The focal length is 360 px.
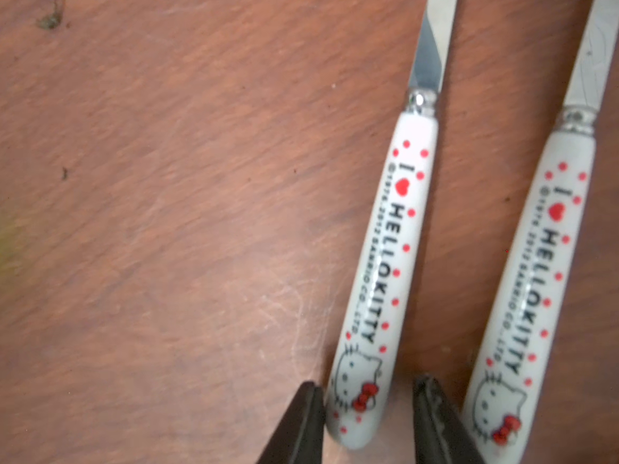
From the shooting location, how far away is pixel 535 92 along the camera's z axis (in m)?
0.07

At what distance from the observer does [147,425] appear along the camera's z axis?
0.412ft

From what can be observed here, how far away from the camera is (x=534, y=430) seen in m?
0.09

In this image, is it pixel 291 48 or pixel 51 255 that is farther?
pixel 51 255

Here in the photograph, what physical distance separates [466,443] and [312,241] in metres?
0.06

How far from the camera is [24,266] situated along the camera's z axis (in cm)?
12.7

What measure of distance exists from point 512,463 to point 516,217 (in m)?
0.05

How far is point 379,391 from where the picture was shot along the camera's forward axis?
0.293ft

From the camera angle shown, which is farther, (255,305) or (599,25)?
(255,305)

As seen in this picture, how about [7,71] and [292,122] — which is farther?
[7,71]

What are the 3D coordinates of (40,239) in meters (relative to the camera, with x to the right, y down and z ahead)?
(-0.078, 0.001, 0.123)

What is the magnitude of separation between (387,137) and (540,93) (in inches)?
1.49

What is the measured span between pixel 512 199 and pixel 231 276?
77 millimetres

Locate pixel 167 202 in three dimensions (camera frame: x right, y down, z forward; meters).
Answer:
(-0.039, -0.008, 0.109)

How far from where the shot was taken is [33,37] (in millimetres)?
111

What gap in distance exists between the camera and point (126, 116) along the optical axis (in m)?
0.11

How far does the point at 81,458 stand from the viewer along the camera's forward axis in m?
0.14

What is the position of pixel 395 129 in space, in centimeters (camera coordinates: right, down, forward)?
(2.1, -2.4, 8.4)

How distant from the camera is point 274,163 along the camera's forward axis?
0.10 metres

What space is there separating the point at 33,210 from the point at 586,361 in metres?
0.16

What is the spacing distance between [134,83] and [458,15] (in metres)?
0.09
